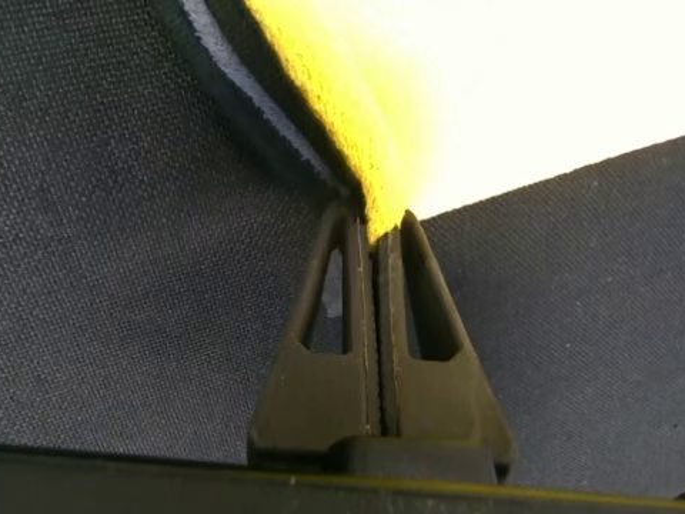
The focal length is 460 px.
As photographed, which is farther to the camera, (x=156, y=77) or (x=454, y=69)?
(x=454, y=69)

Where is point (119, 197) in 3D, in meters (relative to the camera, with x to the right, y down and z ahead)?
(-0.060, -0.016, 0.119)

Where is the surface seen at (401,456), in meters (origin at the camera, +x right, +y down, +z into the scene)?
(0.009, 0.032, 0.074)

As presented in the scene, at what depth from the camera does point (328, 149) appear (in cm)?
13.7

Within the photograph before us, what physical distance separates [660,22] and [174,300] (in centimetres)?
19.6

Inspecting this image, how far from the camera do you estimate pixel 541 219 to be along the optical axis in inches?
6.99

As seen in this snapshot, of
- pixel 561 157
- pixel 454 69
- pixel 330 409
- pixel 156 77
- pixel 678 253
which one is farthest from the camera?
pixel 678 253

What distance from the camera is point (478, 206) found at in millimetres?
166

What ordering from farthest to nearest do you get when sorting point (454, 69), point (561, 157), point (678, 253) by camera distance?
1. point (678, 253)
2. point (561, 157)
3. point (454, 69)

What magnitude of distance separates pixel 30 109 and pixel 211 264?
0.196ft

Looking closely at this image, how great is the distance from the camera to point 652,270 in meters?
0.211

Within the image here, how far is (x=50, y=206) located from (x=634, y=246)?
0.713 ft

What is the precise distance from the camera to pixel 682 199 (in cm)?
20.4

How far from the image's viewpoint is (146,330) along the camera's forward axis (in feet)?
0.435

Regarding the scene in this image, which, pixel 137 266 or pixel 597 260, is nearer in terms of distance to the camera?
pixel 137 266

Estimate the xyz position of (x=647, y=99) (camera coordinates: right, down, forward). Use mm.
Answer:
(117, -61, 183)

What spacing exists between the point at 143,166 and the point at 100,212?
1.7cm

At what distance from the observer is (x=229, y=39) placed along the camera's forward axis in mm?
120

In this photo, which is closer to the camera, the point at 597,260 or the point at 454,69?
the point at 454,69

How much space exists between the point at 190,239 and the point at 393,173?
0.064 meters

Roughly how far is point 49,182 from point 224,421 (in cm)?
9.1

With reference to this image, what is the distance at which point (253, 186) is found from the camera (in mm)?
132

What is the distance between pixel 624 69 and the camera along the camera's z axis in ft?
0.572
